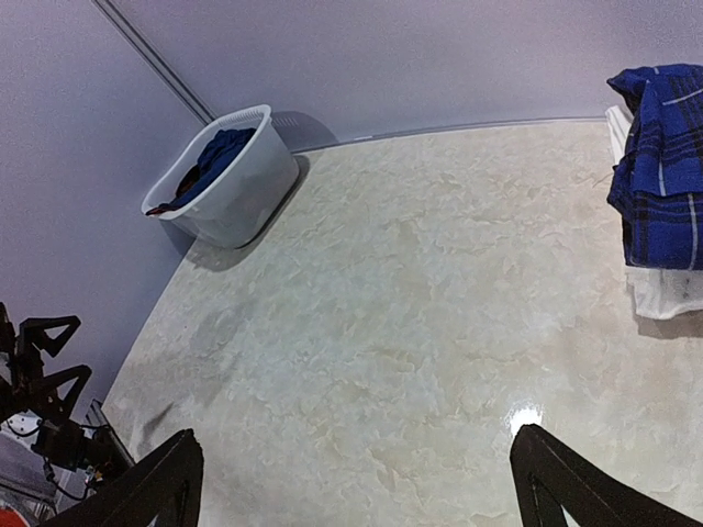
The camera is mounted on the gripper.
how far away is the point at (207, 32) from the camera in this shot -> 0.614 meters
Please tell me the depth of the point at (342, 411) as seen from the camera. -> 0.387 meters
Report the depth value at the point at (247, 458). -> 0.408 meters
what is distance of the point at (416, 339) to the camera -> 0.394 meters
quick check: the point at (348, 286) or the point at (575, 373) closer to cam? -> the point at (575, 373)
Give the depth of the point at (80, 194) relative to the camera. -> 0.651 meters
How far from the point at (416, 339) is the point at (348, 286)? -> 0.134 meters
